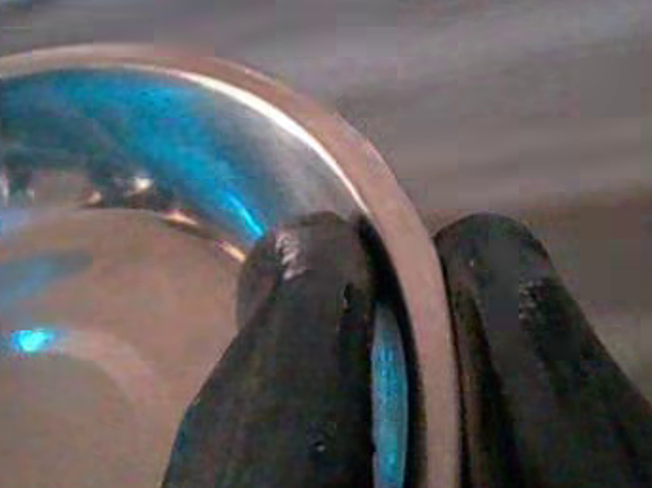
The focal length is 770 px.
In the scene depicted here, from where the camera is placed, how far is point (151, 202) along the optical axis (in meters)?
0.15

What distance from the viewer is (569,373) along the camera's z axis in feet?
0.22

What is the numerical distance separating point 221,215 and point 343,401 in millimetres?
81

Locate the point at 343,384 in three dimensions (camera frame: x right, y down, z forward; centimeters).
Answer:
(0.1, 1.2, 6.7)

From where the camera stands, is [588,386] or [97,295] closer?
[588,386]

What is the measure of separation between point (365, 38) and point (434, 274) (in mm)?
218

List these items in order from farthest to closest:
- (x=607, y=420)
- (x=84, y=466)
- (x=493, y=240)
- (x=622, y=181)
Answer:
(x=622, y=181), (x=84, y=466), (x=493, y=240), (x=607, y=420)

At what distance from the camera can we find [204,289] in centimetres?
13.8

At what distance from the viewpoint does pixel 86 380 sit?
135 millimetres

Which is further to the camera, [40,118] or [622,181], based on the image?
[622,181]

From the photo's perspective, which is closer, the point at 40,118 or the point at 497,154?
the point at 40,118

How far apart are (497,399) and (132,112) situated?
3.77 inches

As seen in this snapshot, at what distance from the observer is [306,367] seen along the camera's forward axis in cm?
6.8

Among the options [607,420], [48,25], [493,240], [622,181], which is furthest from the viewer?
[48,25]

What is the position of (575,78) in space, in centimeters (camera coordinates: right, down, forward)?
(7.9, -5.2, 23.9)

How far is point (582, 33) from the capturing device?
10.10 inches

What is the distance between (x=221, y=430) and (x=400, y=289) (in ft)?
0.10

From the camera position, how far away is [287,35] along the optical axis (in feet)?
1.01

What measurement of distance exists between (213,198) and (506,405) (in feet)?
0.28

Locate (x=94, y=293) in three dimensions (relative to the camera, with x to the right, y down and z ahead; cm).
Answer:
(-4.4, 0.9, 14.6)

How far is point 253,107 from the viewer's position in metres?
0.12

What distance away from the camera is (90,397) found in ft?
0.43
